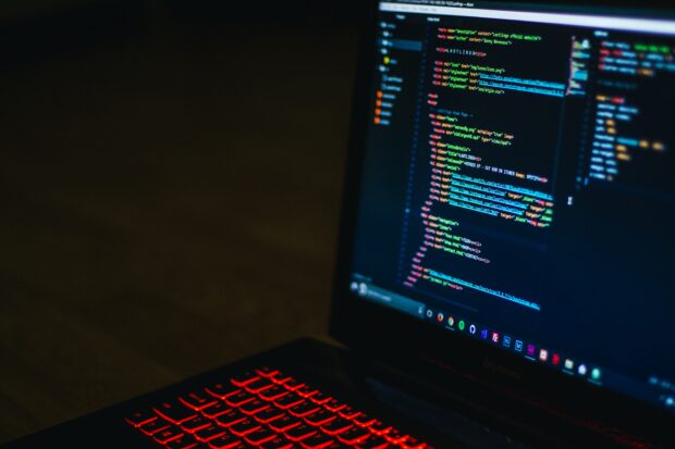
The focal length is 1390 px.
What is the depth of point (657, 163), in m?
0.65
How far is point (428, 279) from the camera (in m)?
0.75
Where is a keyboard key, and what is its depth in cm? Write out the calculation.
Location: (175, 411)
Endpoints: (155, 408), (196, 414)
Span in pixels = √((196 − 155)² + (414 − 408)²) = 41 px
Actual span ≈ 2.2 cm
Distance from the camera = focal length × actual span ÷ span in pixels = 1390 × 2.2 ÷ 41 = 74.6 cm
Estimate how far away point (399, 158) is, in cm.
75.6
